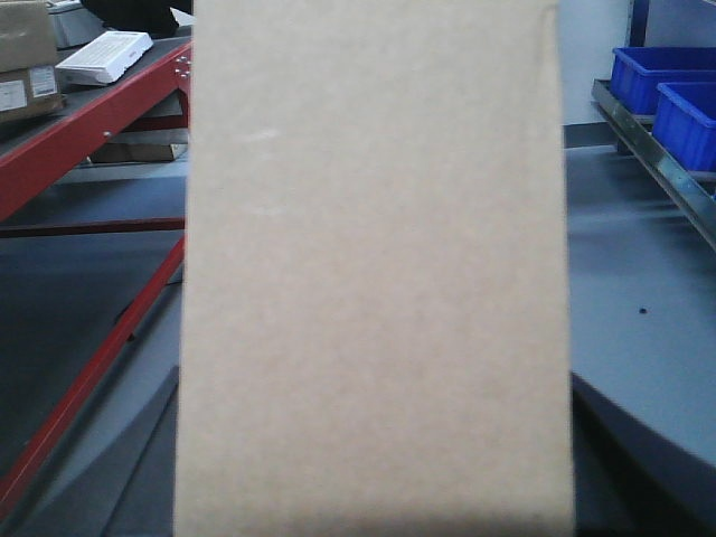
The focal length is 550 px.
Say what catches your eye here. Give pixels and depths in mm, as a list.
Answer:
- cardboard box (375, 257): 70 mm

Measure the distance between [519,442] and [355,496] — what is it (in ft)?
0.072

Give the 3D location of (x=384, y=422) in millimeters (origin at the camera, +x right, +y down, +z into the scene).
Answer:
(3, 21, 69)

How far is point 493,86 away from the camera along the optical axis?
0.073 meters

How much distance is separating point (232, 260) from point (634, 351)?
4.062ft

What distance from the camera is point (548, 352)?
2.89 inches

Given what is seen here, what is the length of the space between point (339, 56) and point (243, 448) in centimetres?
5.2

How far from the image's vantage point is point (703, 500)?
0.063 m

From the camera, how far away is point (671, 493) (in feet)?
0.212

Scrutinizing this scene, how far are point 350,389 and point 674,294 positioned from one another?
141.6 centimetres

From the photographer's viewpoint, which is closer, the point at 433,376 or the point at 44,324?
the point at 433,376

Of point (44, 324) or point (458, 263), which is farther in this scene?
point (44, 324)

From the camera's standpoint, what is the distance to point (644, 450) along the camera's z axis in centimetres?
7.5

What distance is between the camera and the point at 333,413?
6.9 cm

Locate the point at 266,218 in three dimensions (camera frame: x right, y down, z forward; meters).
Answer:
(-0.012, -0.004, 0.072)

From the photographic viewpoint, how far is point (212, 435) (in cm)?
7.2

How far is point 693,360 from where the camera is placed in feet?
3.683
